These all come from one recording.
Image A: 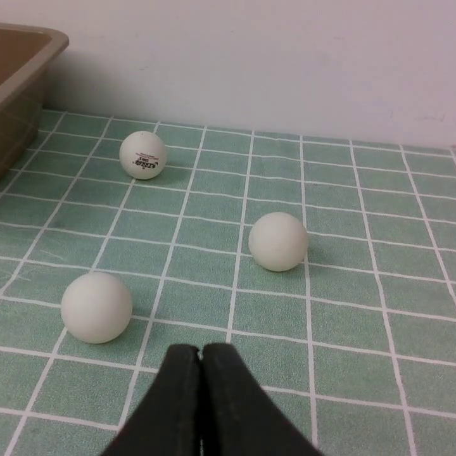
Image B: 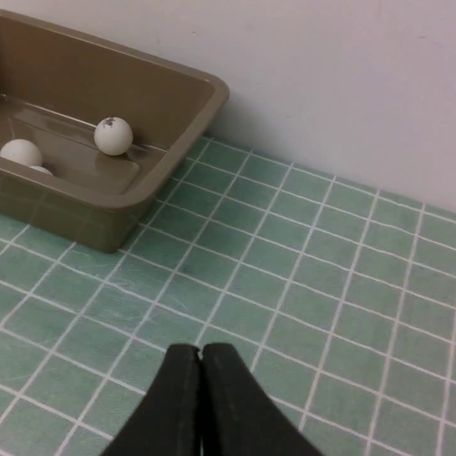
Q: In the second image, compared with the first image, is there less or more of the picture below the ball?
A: more
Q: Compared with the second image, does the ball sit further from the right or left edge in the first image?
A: left
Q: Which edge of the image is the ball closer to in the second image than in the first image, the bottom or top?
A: top
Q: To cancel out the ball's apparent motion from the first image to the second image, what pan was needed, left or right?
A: left
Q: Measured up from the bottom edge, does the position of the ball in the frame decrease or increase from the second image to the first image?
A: decrease
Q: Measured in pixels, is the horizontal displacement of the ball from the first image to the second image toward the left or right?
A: left
